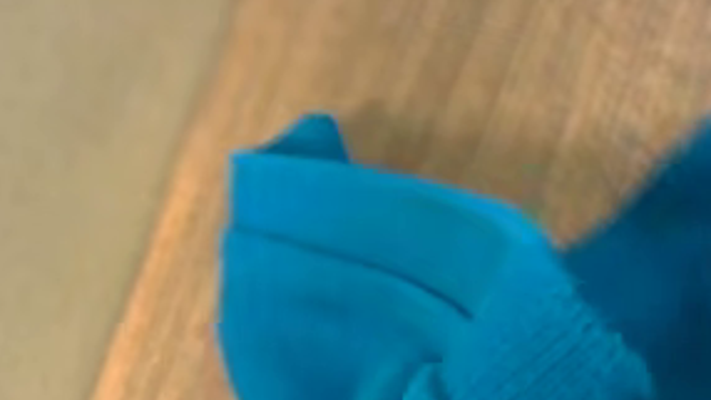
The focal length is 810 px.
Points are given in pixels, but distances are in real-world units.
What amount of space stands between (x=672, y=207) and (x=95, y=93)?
0.575 ft

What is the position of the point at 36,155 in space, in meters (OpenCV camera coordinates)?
(-0.091, -0.012, 0.234)

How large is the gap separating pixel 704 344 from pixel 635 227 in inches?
0.98

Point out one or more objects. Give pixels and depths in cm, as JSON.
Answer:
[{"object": "ribbed sleeve cuff", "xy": [548, 383], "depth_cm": 8.8}]

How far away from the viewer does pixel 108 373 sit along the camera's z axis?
243 mm

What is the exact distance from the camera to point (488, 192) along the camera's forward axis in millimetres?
168

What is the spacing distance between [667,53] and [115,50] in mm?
164

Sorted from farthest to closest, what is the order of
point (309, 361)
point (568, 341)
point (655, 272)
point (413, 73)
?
1. point (413, 73)
2. point (309, 361)
3. point (655, 272)
4. point (568, 341)

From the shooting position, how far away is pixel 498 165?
169mm

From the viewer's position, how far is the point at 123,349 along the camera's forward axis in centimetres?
24.1

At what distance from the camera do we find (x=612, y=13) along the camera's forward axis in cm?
16.3

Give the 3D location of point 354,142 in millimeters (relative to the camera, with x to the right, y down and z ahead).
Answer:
(0, -14, 203)

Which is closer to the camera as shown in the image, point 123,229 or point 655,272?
point 655,272

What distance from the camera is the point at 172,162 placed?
0.260 meters

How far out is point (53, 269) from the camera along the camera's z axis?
0.784ft

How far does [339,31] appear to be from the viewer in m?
0.225

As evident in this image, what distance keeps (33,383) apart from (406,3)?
152 mm

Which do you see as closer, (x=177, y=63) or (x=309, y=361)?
(x=309, y=361)
